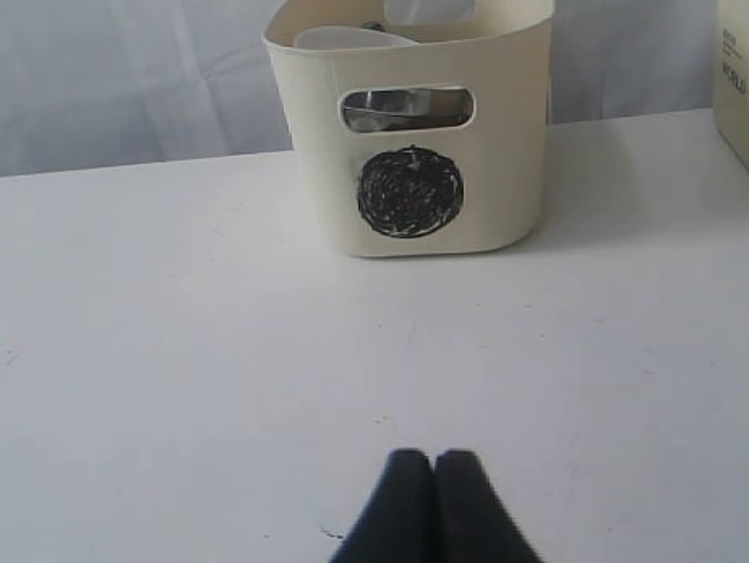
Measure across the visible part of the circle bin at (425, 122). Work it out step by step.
True span ≈ 15.7 cm
Edges: (286, 113), (547, 98)
Span in the image = √((547 - 286)² + (113 - 98)²) = 261 px
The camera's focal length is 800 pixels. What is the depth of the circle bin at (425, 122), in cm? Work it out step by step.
Depth = focal length × true span / span in the image = 800 × 15.7 / 261 = 48.1 cm
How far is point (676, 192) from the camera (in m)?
0.577
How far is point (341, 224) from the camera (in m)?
0.519
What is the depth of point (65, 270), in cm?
56.6
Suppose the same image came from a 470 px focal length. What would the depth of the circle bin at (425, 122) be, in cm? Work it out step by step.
Depth = focal length × true span / span in the image = 470 × 15.7 / 261 = 28.3 cm
